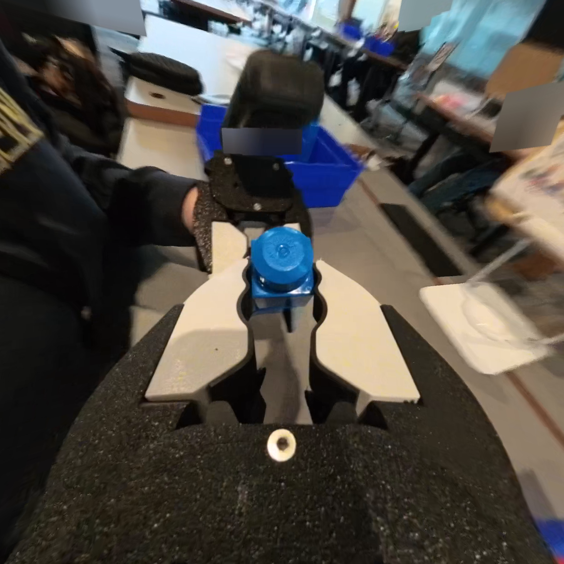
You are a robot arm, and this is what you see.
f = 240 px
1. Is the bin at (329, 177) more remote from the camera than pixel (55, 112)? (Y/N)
N.
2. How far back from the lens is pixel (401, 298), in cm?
Roughly 42.4 cm.
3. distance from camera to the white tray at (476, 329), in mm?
It's 421 mm away.
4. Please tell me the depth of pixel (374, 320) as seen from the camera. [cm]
The camera is 8.5 cm from pixel (374, 320).
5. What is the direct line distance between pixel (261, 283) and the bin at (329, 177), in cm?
Roughly 43.1 cm.
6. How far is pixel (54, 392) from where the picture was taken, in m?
Pixel (54, 392) sits about 0.158 m away.
